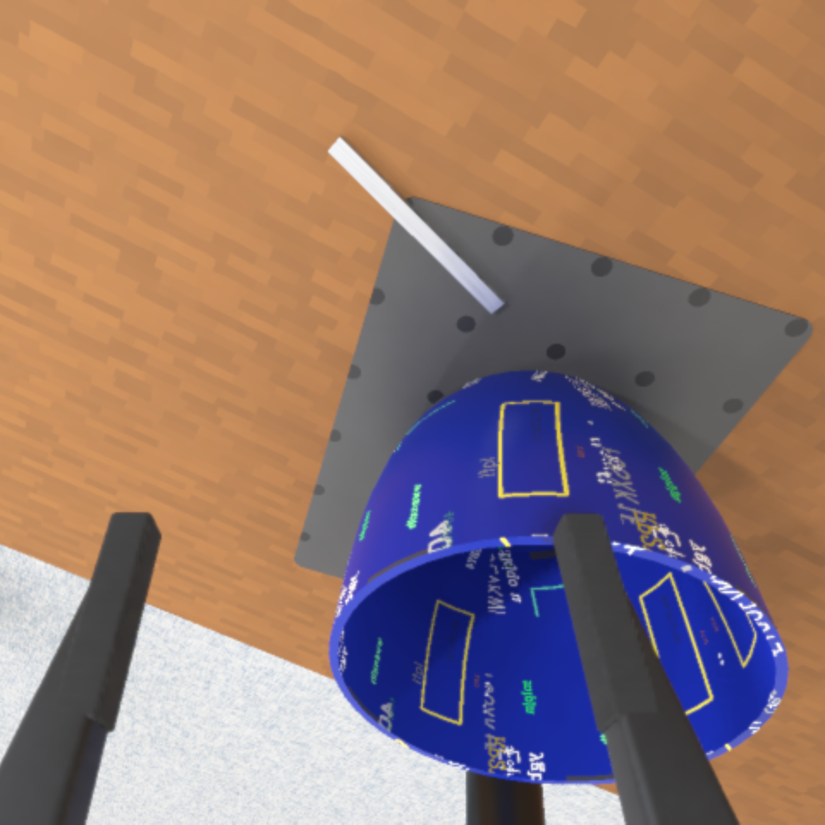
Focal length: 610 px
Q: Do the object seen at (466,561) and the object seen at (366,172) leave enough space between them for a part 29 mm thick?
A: Yes.
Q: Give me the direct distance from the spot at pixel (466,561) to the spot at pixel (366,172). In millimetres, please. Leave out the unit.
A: 299
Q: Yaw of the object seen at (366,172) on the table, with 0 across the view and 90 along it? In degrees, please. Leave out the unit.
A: 45
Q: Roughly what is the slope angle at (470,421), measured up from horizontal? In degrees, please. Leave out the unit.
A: 81
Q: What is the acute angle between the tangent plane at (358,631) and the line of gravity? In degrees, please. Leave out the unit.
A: 2
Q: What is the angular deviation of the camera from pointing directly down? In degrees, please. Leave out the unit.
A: 37
